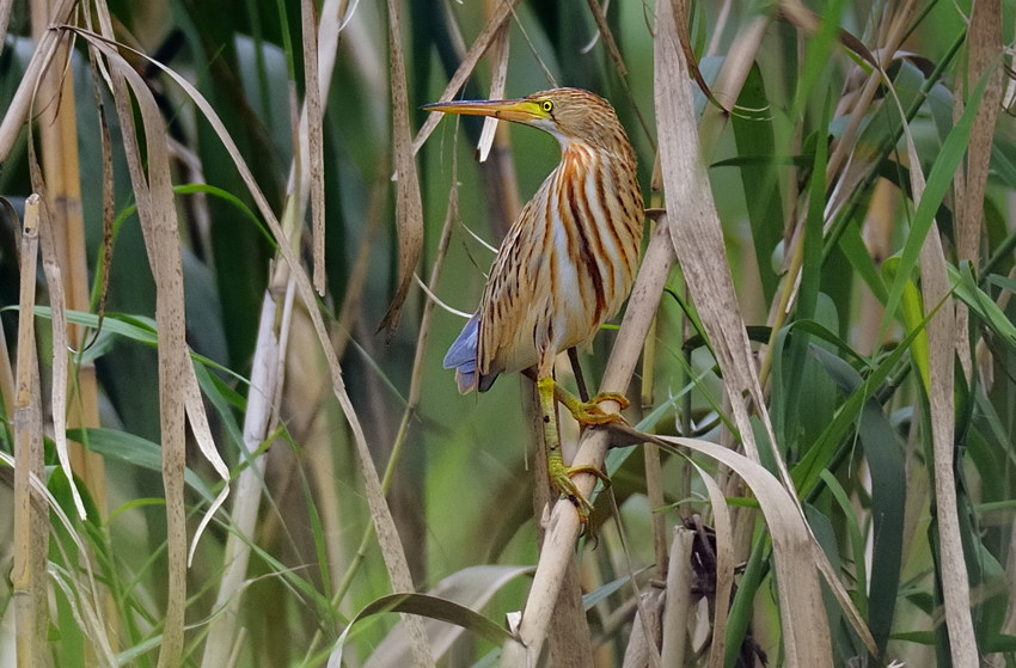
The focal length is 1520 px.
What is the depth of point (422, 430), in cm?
93.5
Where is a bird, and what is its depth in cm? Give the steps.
Location: (556, 264)
Endpoints: (577, 89), (581, 522)
Size in pixels = √((581 - 577)² + (522 - 89)²) = 433 px
True size ≈ 20.5 cm
Distance from the camera = focal length · true size / size in pixels = 1520 · 20.5 / 433 = 72.0 cm
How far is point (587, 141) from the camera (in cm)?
72.0
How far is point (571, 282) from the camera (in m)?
0.71
